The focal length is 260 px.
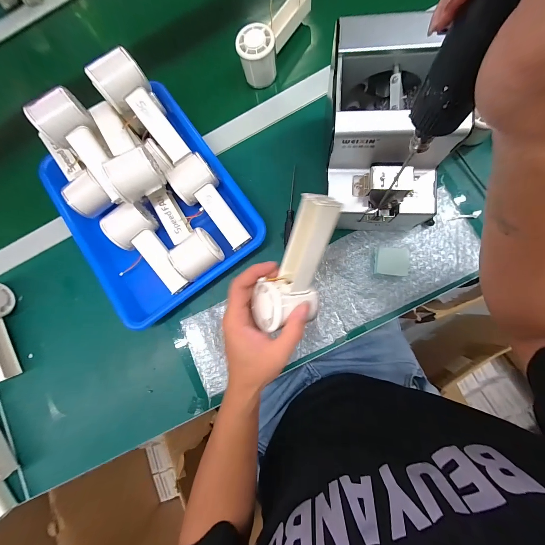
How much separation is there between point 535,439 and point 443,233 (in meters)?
0.245

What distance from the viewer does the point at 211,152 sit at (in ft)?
1.292

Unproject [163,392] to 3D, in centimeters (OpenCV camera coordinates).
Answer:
(-16.4, 18.1, 38.5)

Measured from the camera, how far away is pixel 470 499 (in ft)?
0.639

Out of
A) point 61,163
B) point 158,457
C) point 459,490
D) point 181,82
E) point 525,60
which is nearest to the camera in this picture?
point 525,60

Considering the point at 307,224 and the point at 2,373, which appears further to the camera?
the point at 2,373

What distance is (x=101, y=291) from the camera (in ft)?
1.292

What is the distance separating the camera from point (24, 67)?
1.990ft

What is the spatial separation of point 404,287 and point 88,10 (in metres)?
0.821

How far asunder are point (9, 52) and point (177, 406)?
83.7 centimetres

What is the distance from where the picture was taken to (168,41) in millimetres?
538

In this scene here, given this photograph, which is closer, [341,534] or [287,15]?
[341,534]

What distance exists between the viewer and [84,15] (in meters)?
0.544

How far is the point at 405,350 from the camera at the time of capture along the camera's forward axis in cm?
51.3

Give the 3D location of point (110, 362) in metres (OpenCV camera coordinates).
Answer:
(-0.262, 0.145, 0.414)

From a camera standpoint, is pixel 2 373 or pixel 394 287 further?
pixel 2 373

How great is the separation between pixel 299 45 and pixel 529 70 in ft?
1.569

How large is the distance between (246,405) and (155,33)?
0.728 metres

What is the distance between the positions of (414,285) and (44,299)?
0.577 meters

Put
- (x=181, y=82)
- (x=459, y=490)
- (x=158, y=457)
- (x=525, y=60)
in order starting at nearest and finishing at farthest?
(x=525, y=60)
(x=459, y=490)
(x=181, y=82)
(x=158, y=457)

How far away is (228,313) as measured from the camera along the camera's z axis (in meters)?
0.273

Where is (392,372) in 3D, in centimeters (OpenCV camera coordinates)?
(21.7, 18.0, 46.3)

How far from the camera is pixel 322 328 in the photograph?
1.200 feet
